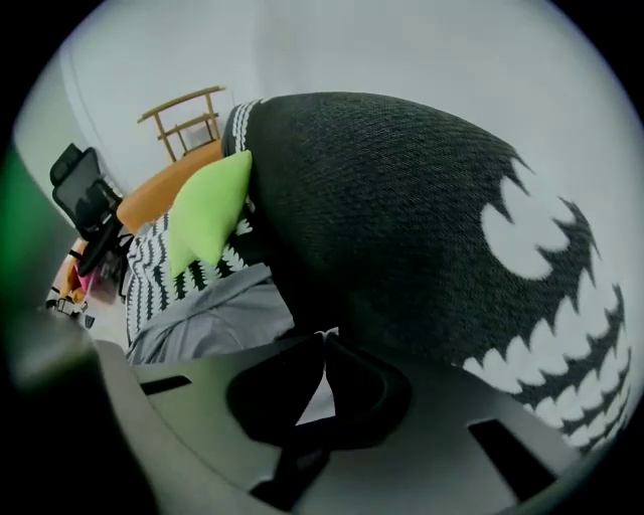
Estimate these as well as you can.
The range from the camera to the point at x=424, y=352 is 5 inches.
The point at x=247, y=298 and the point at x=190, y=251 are 7 inches apart.
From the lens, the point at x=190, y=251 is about 11 inches away.
